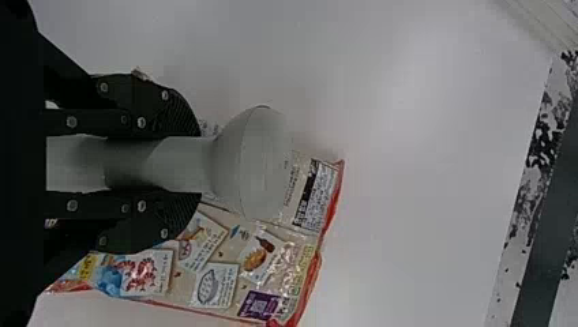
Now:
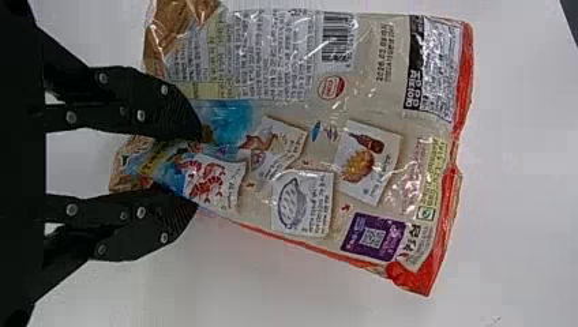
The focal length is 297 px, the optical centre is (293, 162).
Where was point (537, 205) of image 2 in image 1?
[407, 291]
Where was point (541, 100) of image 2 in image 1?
[461, 201]
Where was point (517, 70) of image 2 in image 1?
[456, 169]
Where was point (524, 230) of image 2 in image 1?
[385, 309]
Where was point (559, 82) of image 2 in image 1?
[487, 186]
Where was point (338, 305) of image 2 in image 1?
out of view
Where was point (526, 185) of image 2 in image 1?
[406, 275]
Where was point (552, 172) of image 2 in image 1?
[434, 266]
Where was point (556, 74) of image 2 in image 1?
[489, 177]
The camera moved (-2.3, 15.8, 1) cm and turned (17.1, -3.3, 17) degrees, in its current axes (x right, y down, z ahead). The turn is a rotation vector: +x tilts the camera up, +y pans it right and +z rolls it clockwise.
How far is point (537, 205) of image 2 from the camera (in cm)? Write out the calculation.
In image 1: (407, 291)
Lens distortion: small
Corrected for the turn = (407, 291) rotated by (-17.1, 3.3, -17) degrees = (506, 366)
Parallax in y = 366 - 205 = 161 px
Pixels from centre = 366 - 162 = 204 px
Depth = (focal length * move down - pixels from centre * move ahead) / parallax = (297 * 15.8 - 204 * 1) / 161 = (4692.6 - 204) / 161 = 4488.6 / 161 = 27.9 cm
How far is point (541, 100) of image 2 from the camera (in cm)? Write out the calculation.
In image 1: (461, 201)
Lens distortion: small
Corrected for the turn = (461, 201) rotated by (-17.1, 3.3, -17) degrees = (514, 238)
Parallax in y = 238 - 100 = 138 px
Pixels from centre = 238 - 162 = 76 px
Depth = (focal length * move down - pixels from centre * move ahead) / parallax = (297 * 15.8 - 76 * 1) / 138 = (4692.6 - 76) / 138 = 4616.6 / 138 = 33.5 cm
